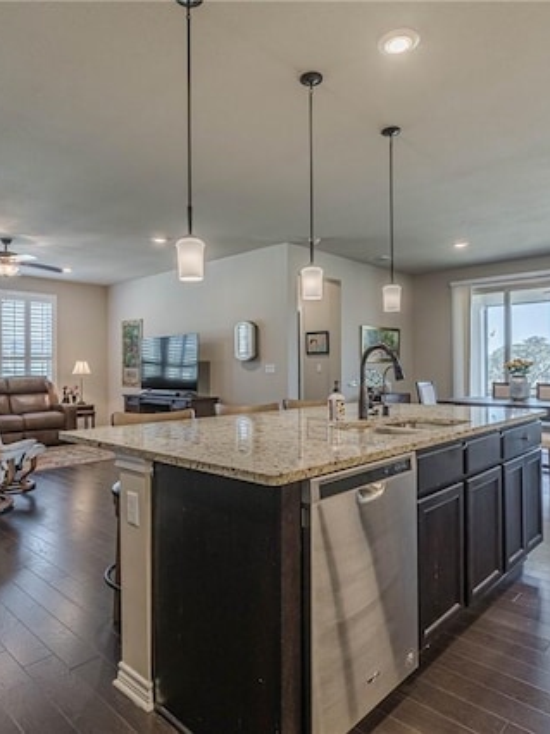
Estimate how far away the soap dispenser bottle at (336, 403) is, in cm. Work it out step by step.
Opposite edges: (335, 380), (337, 421)
Actual size ≈ 22.7 cm
Apparent size = √((337 - 335)² + (421 - 380)²) = 41 px
Focal length ≈ 500 px
Depth = focal length · actual size / apparent size = 500 · 22.7 / 41 = 276.8 cm
